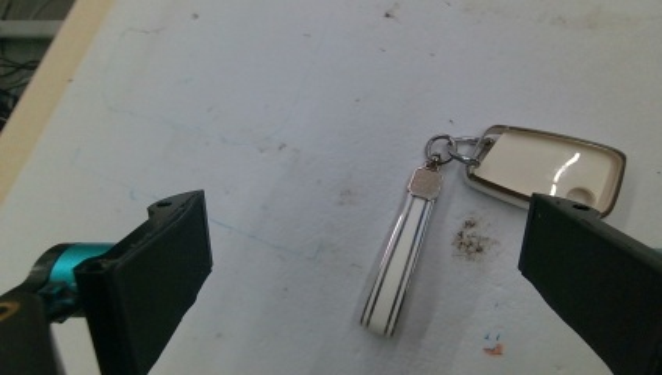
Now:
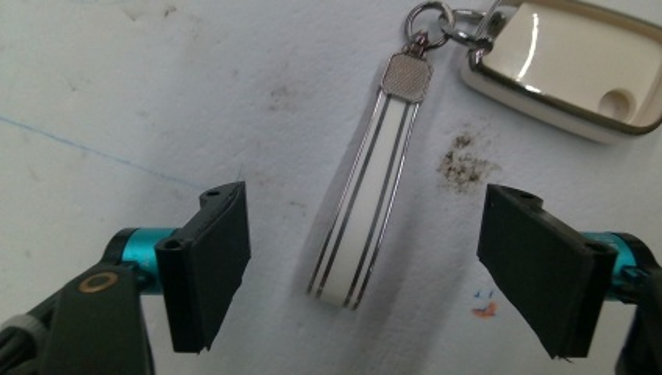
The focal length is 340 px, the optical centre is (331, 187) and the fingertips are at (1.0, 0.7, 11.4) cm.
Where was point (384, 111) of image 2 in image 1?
[411, 205]
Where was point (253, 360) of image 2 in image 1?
[324, 374]
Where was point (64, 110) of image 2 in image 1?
[221, 205]
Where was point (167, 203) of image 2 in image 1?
[276, 263]
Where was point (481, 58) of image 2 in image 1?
[473, 170]
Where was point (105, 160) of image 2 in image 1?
[241, 235]
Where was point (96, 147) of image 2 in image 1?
[237, 228]
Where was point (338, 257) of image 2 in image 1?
[380, 298]
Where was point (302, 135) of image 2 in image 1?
[360, 220]
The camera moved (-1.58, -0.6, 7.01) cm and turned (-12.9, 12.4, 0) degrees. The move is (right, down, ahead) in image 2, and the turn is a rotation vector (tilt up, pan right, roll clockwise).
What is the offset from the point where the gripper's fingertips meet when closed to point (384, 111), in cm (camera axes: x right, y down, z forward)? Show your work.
In image 1: (411, 205)
Lens distortion: small
Corrected for the turn = (411, 205) rotated by (12.9, -12.4, 0) degrees = (336, 128)
Disparity in x = 336 - 384 = -48 px
Pixels from centre = 336 - 331 = 5 px
Depth = (focal length * move right - pixels from centre * move ahead) / disparity = (340 * (-1.58) - 5 * 7.01) / (-48) = (-537.2 - 35.05) / (-48) = -572.25 / (-48) = 11.9 cm
Right of the camera = (x - centre x) * depth / focal length = (384 - 331) * 11.9 / 340 = 1.9 cm
Down from the camera = (y - centre y) * depth / focal length = (111 - 187) * 11.9 / 340 = -2.7 cm
From the fingertips = (right, down, depth) - fingertips = (1.9, -2.7, 11.9) - (1.0, 0.7, 11.4) = (0.9, -3.4, 0.5) cm
Between the fingers? no
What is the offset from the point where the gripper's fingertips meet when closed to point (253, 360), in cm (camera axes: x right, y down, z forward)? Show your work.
In image 1: (324, 374)
Lens distortion: small
Corrected for the turn = (324, 374) rotated by (12.9, -12.4, 0) degrees = (253, 287)
Disparity in y = 287 - 360 = -73 px
Pixels from centre = 287 - 187 = 100 px
Depth = (focal length * move down - pixels from centre * move ahead) / disparity = (340 * (-0.6) - 100 * 7.01) / (-73) = (-204 - 701) / (-73) = -905 / (-73) = 12.4 cm
Right of the camera = (x - centre x) * depth / focal length = (253 - 331) * 12.4 / 340 = -2.8 cm
Down from the camera = (y - centre y) * depth / focal length = (360 - 187) * 12.4 / 340 = 6.3 cm
From the fingertips = (right, down, depth) - fingertips = (-2.8, 6.3, 12.4) - (1.0, 0.7, 11.4) = (-3.8, 5.6, 1.0) cm
Between the fingers? no
